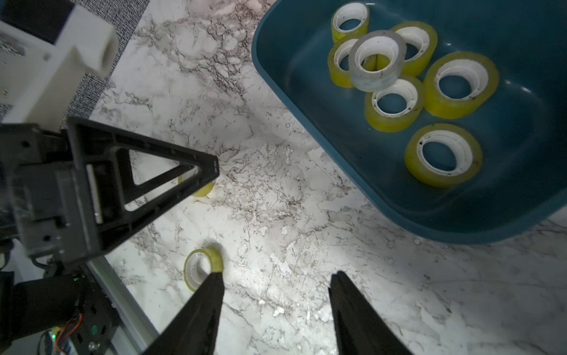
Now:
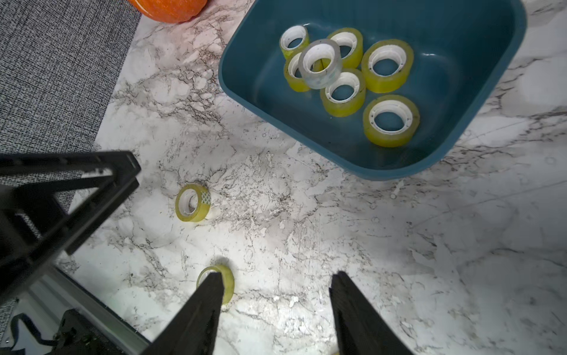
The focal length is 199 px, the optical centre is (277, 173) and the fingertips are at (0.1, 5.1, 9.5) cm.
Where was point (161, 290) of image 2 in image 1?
[151, 253]
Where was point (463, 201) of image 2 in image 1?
[499, 275]
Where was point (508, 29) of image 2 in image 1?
out of view
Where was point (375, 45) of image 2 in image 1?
[451, 55]
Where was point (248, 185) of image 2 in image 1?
[258, 175]
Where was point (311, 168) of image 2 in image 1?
[332, 179]
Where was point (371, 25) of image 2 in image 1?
[453, 28]
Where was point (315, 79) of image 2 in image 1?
[364, 80]
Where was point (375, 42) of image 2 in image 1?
[452, 51]
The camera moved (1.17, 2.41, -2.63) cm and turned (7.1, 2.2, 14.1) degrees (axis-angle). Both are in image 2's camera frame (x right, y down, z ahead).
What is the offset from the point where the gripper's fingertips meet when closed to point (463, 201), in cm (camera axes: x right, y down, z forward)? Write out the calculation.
In image 1: (499, 275)
Lens distortion: small
Without the rotation = (499, 275) rotated by (-7.1, -2.2, -14.1) degrees = (515, 244)
Shift in x = 515 − 463 = 52 px
Pixels from centre = 515 − 277 = 238 px
Depth = (focal length × move right − pixels from centre × move ahead) / shift = (199 × 1.17 − 238 × (-2.63)) / 52 = (232.83 − (-625.94)) / 52 = 858.77 / 52 = 16.5 cm
Right of the camera ≈ 15.5 cm
Down from the camera ≈ 2.1 cm
From the fingertips = (right, down, depth) − fingertips = (15.5, 2.1, 16.5) − (0.1, 5.1, 9.5) = (15.4, -3.0, 7.0) cm
Would the fingertips close on that exact spot? no
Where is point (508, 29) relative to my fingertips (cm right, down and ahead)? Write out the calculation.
In image 1: out of view, so can't triangulate
Estimated depth ≈ 13.6 cm
Right of the camera ≈ 15.9 cm
Down from the camera ≈ -9.2 cm
From the fingertips = (right, down, depth) − fingertips = (15.9, -9.2, 13.6) − (0.1, 5.1, 9.5) = (15.8, -14.3, 4.1) cm
Would the fingertips close on that exact spot? no
